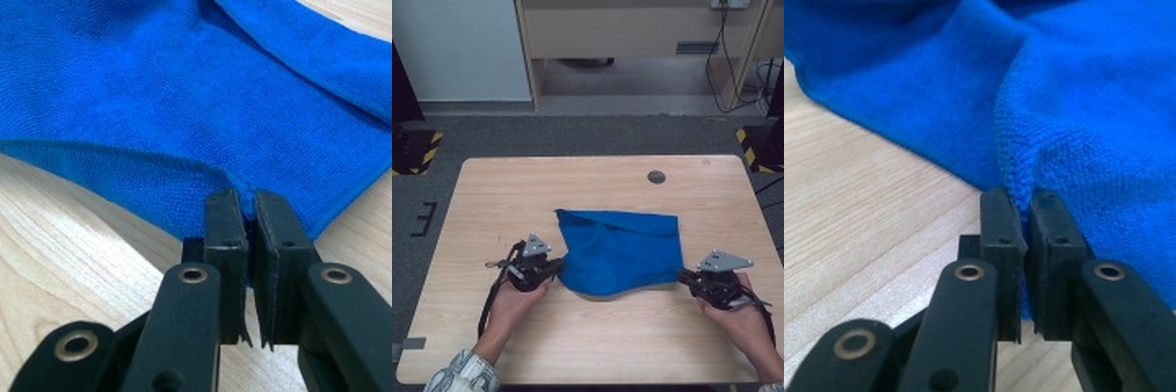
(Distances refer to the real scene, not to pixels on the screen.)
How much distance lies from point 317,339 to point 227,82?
17.7cm

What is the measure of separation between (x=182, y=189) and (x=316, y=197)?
6.5 cm

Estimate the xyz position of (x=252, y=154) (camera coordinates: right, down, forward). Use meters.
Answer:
(0.029, -0.022, 0.182)

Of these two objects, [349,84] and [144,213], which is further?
[349,84]

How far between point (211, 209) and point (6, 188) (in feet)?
0.422

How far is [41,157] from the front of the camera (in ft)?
0.549

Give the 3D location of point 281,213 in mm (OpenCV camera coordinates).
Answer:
(22, 4, 91)

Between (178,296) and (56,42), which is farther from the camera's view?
(56,42)

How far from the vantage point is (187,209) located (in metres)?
0.136

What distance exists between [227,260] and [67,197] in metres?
0.121

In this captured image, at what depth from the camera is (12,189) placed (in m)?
0.179

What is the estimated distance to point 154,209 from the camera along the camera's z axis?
0.469ft

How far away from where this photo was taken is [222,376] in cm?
12.8

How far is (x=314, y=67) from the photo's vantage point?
211mm

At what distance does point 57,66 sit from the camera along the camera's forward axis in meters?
0.214

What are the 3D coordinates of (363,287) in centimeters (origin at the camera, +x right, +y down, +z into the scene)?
(3.1, 1.7, 6.5)

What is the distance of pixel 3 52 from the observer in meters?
0.204

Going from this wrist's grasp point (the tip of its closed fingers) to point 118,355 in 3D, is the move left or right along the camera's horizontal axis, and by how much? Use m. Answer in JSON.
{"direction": "left", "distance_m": 0.027}

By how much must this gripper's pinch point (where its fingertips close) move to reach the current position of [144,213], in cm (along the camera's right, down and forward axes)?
(-3.5, 0.1, 3.5)

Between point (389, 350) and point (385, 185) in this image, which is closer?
point (389, 350)

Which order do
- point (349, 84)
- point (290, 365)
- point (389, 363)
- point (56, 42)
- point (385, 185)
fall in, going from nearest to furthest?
point (389, 363) < point (290, 365) < point (385, 185) < point (349, 84) < point (56, 42)

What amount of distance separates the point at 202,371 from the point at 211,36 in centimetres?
23.3

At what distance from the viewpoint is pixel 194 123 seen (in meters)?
0.196

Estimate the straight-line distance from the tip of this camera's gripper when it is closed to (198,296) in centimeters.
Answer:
5.1

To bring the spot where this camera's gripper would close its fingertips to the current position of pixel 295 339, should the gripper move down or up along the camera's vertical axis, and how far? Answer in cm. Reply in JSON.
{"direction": "down", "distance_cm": 2.5}

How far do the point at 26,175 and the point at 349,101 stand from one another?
179 millimetres

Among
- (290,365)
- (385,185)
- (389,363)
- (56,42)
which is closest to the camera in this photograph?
(389,363)
